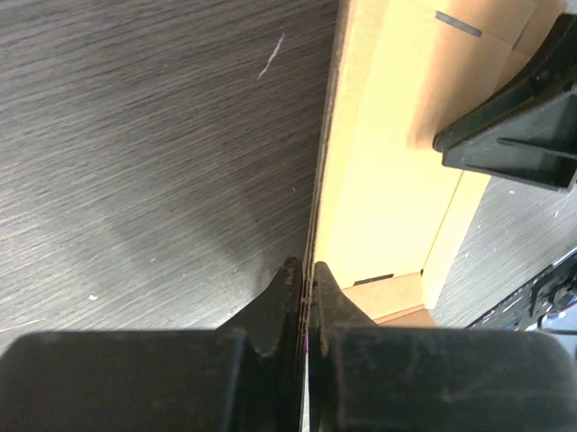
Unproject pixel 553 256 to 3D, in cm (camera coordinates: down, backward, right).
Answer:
(5.4, -50.4, 35.7)

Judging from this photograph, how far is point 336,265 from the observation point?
30.6 cm

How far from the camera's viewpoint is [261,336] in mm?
75

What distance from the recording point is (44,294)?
0.202 meters

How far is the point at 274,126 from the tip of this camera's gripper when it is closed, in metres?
0.100

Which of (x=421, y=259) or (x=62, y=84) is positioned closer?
(x=62, y=84)

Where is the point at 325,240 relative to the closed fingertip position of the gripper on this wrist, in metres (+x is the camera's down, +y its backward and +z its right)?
(-0.001, -0.137, 0.023)

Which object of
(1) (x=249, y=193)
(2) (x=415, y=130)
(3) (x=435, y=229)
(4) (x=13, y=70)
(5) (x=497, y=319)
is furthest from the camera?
(5) (x=497, y=319)

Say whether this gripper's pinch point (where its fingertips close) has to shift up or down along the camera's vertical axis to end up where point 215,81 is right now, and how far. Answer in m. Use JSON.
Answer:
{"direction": "up", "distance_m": 0.085}

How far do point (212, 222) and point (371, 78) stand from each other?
13.0cm

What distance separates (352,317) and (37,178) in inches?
6.27

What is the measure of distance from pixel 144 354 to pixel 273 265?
23.6 cm

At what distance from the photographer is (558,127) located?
23.5cm

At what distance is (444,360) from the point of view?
3.1 centimetres

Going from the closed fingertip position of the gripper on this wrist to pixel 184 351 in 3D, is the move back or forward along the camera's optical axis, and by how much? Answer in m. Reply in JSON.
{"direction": "back", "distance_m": 0.116}

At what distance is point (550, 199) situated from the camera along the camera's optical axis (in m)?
0.425

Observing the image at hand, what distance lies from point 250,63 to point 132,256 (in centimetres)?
12.0

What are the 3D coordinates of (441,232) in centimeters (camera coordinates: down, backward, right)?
(1.5, -34.5, 13.8)

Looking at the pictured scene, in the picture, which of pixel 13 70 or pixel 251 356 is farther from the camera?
pixel 13 70

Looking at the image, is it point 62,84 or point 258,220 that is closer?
point 62,84

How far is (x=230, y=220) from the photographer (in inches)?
9.23

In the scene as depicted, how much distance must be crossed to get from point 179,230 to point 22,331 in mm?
93

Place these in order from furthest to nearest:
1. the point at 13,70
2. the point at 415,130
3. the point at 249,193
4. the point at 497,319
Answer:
the point at 497,319 > the point at 415,130 > the point at 249,193 > the point at 13,70

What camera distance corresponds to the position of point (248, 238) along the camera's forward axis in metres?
0.247

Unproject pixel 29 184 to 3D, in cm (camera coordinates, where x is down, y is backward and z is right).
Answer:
(-1.4, -17.6, -11.4)

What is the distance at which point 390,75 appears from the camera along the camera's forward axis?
9.52 inches

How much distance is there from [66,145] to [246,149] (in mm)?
86
